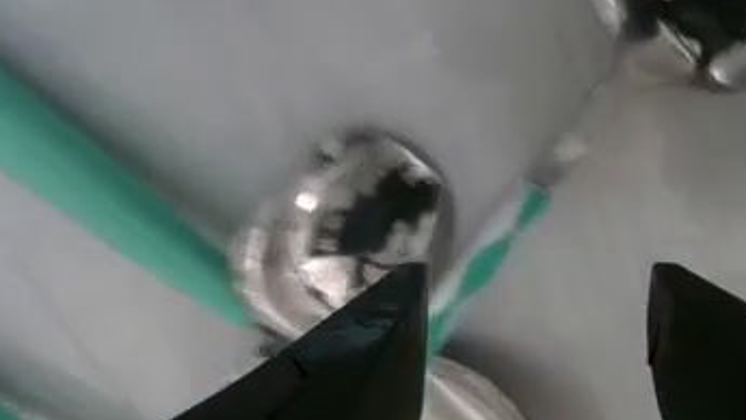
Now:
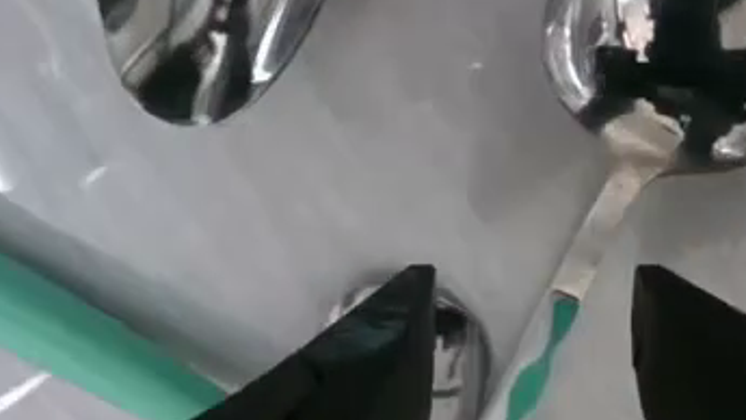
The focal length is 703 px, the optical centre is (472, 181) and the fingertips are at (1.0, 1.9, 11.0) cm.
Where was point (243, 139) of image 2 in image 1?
out of view
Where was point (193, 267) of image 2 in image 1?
[175, 94]
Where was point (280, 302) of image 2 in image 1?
[256, 141]
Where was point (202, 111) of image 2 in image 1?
out of view
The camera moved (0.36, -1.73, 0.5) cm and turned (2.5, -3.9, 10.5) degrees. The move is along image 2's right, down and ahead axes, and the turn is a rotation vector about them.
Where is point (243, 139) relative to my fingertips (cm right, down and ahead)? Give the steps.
Same point in image 1: out of view, so can't triangulate
Depth by eye ≈ 11.7 cm
Right of the camera = (x - centre x) × depth / focal length = (243 - 472) × 11.7 / 703 = -3.8 cm
Down from the camera = (y - centre y) × depth / focal length = (139 - 181) × 11.7 / 703 = -0.7 cm
Offset = (right, down, depth) - fingertips = (-3.8, -0.7, 11.7) - (1.0, 1.9, 11.0) = (-4.8, -2.6, 0.7) cm
Between the fingers? no
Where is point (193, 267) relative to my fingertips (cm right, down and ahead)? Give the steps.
Same point in image 1: (175, 94)
Lens distortion: small
Corrected for the turn = (175, 94) rotated by (-2.5, 3.9, -10.5) degrees = (223, 176)
Disparity in y = 176 - 267 = -91 px
Pixels from centre = 176 - 181 = -5 px
Depth = (focal length × move down - pixels from centre × move ahead) / disparity = (703 × (-1.73) - (-5) × 0.5) / (-91) = (-1216.19 - (-2.5)) / (-91) = -1213.69 / (-91) = 13.3 cm
Right of the camera = (x - centre x) × depth / focal length = (193 - 472) × 13.3 / 703 = -5.3 cm
Down from the camera = (y - centre y) × depth / focal length = (267 - 181) × 13.3 / 703 = 1.6 cm
Offset = (right, down, depth) - fingertips = (-5.3, 1.6, 13.3) - (1.0, 1.9, 11.0) = (-6.3, -0.3, 2.3) cm
Between the fingers? no
